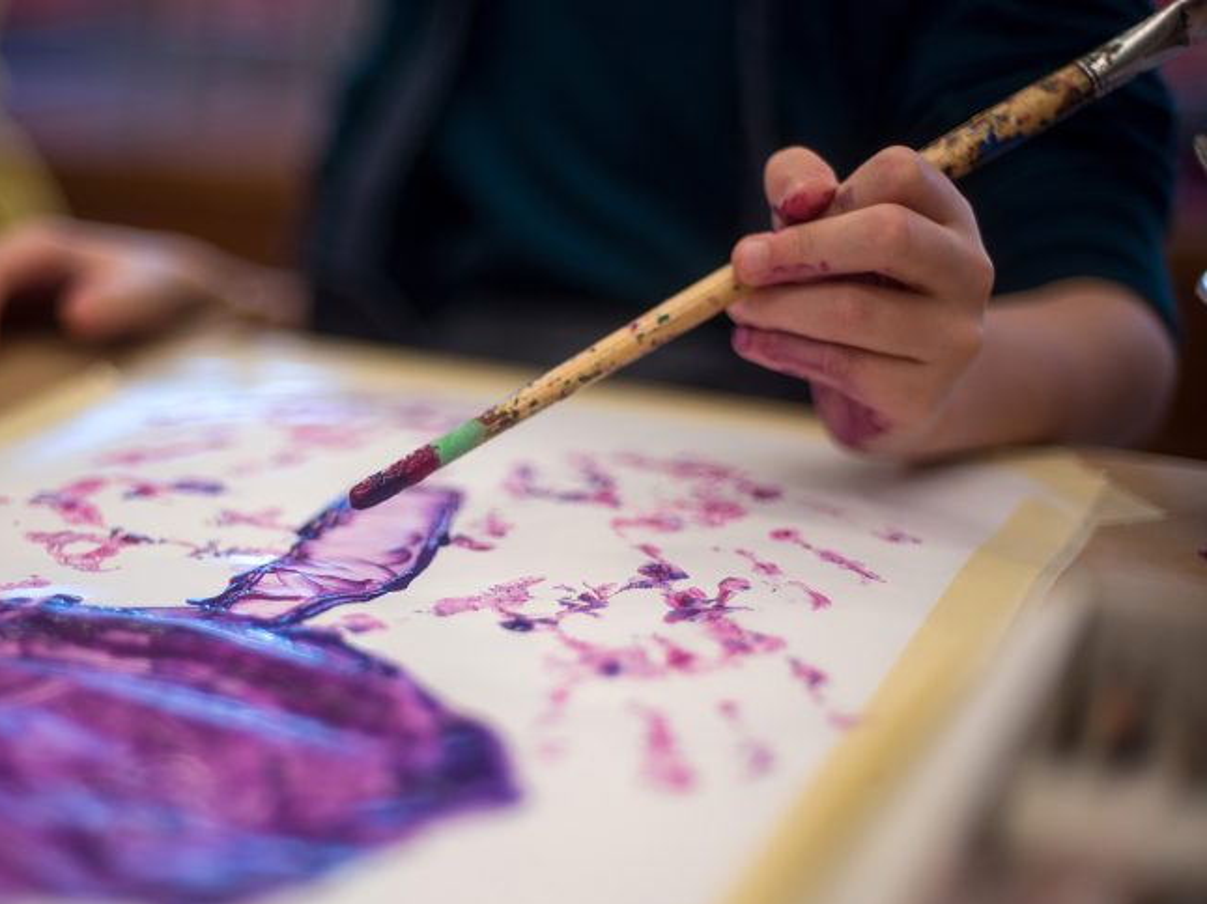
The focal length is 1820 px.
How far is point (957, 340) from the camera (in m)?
0.451
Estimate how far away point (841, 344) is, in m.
0.459
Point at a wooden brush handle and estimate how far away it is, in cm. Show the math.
Pixel: (729, 288)
Edges: (482, 423), (1088, 75)
Apparent size = √((1088 - 482)² + (423 - 75)²) = 699 px
Real size ≈ 17.0 cm
Distance = focal length × real size / apparent size = 1820 × 17.0 / 699 = 44.3 cm
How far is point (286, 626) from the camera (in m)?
0.414
